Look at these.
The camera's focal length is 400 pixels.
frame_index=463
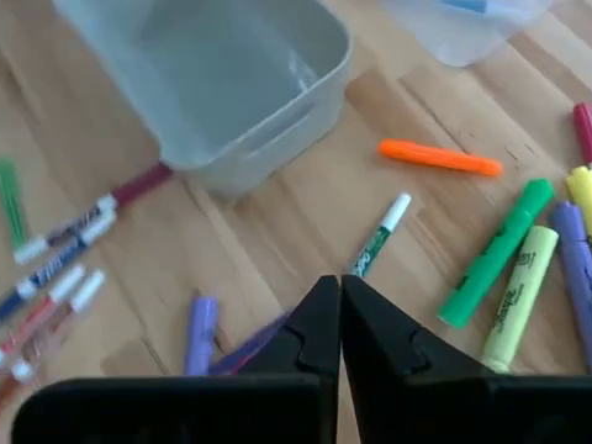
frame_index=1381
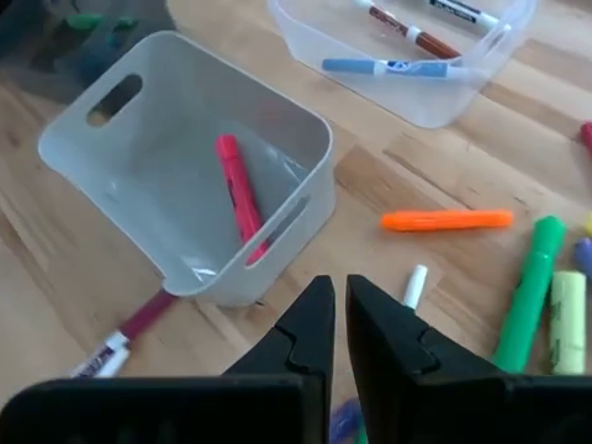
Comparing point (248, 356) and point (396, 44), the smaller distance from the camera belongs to point (248, 356).
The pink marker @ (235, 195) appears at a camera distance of 31.5 cm.
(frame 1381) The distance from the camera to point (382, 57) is 36.1 cm.
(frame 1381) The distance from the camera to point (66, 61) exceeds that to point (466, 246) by 7.2 cm.
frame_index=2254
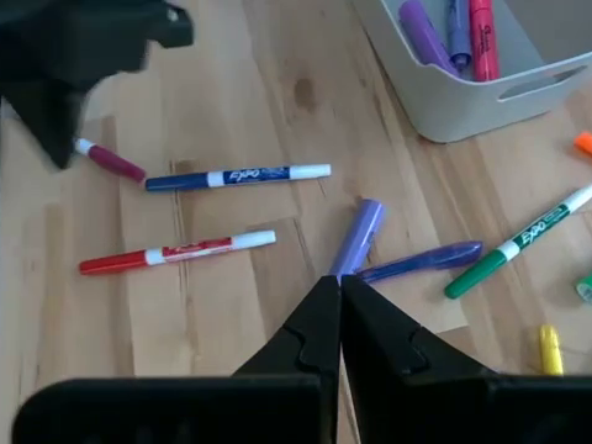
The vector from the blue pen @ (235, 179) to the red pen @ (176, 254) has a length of 6.9 cm.
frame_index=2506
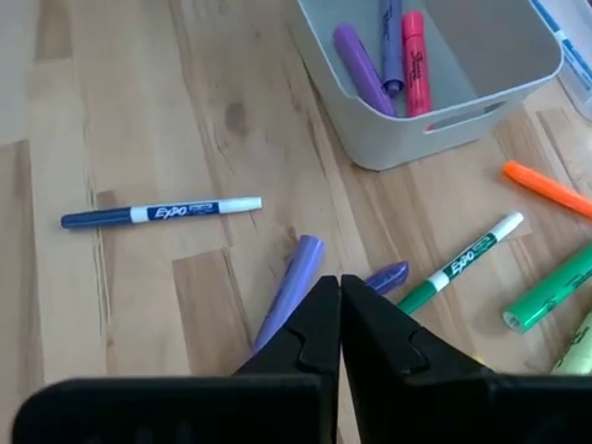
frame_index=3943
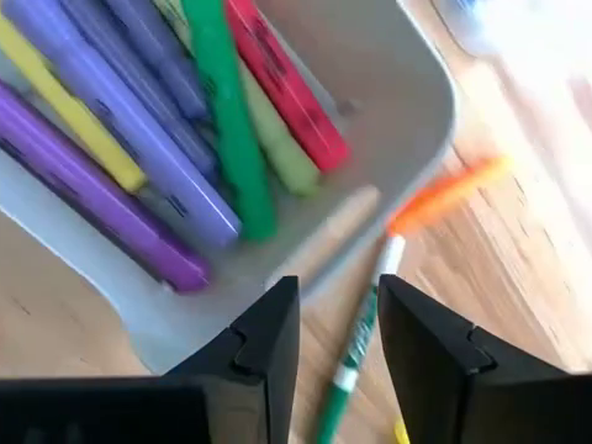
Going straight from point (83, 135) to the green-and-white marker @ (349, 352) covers 17.0 cm.
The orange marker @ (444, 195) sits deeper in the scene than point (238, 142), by 5.4 cm.
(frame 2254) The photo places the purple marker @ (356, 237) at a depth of 27.1 cm.
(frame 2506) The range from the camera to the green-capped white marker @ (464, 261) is 27.5 cm.
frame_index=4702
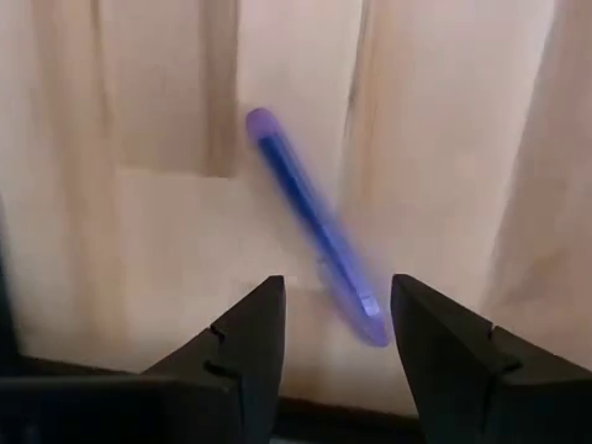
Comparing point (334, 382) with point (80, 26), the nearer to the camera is point (80, 26).
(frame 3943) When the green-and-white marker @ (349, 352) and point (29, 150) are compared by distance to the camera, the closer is point (29, 150).
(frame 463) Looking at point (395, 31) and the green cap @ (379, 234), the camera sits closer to the green cap @ (379, 234).
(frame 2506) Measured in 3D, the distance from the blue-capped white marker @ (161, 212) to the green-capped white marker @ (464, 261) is 21.4 cm.
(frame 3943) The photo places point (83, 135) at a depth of 16.2 cm.
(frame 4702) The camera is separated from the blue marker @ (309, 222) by 15.0 cm.
